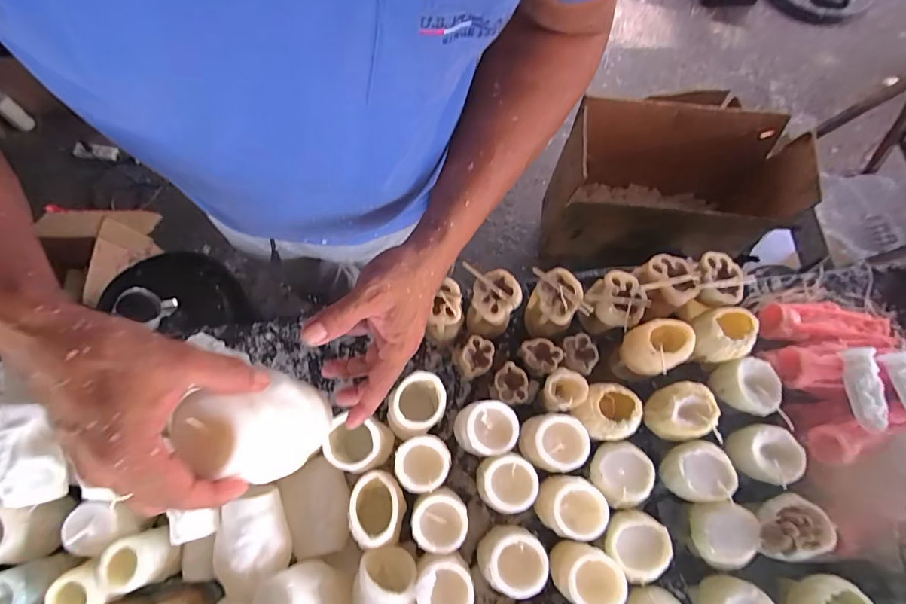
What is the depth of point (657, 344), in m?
0.525
